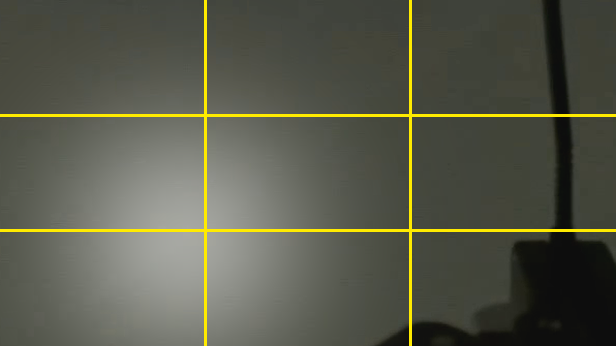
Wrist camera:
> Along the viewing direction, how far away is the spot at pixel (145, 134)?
292 mm.
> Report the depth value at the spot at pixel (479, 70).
239 mm.
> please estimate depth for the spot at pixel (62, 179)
316 mm.
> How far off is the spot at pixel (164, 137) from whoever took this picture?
290 mm.
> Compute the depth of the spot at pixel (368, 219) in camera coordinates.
284 mm.
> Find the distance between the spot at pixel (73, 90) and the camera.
291 mm.
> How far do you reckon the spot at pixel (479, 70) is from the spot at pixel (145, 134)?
126 mm.
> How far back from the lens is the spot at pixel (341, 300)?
310 mm.
